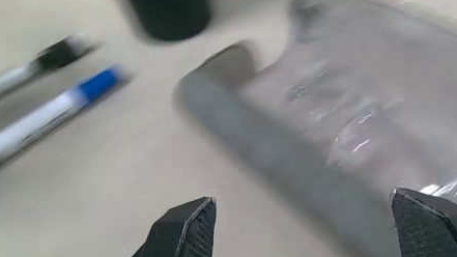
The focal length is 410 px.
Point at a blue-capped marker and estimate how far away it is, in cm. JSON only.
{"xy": [17, 137], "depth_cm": 23.9}
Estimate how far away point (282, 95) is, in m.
0.23
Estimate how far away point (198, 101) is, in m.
0.21
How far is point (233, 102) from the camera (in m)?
0.20
